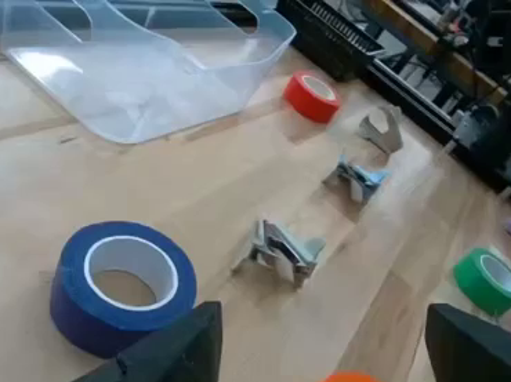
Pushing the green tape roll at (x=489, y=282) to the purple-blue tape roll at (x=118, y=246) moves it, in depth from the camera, closer
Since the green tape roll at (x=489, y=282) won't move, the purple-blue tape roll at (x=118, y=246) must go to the right in the image to meet it.
